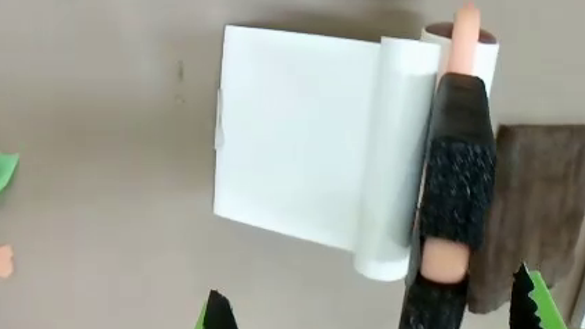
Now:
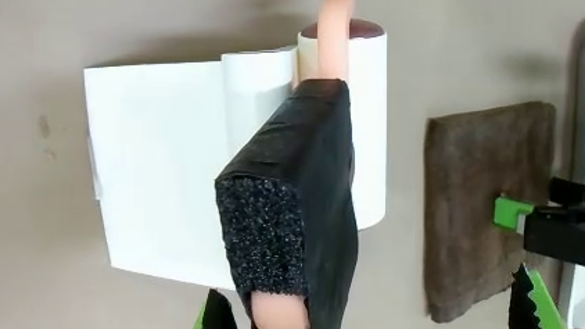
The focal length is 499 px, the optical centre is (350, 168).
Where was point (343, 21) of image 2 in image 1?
[475, 26]
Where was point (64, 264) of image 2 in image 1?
[167, 205]
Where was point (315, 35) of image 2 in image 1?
[446, 34]
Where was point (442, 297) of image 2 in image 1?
[483, 291]
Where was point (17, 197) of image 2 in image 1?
[136, 134]
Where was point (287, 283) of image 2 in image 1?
[466, 234]
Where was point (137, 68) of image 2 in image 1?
[285, 34]
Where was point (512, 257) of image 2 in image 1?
[545, 263]
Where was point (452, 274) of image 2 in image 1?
[495, 270]
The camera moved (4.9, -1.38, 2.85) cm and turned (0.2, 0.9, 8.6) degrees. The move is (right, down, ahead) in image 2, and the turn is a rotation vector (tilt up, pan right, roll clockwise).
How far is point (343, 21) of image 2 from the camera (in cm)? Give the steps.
Match in image 1: (475, 26)
Lens distortion: too large to triangulate
Depth ≈ 20.2 cm
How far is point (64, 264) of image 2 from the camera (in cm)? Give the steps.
Match in image 1: (167, 205)
Lens distortion: too large to triangulate
Depth ≈ 22.5 cm
